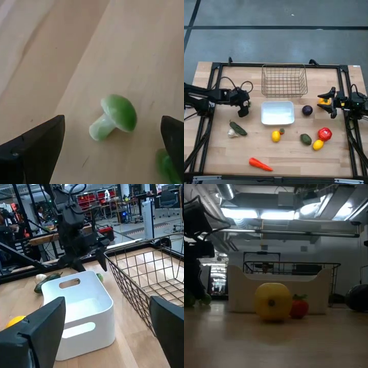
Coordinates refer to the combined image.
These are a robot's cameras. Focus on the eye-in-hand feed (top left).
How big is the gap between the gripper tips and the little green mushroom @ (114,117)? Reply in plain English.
The straight-line distance between the gripper tips and the little green mushroom @ (114,117) is 0.4 centimeters.
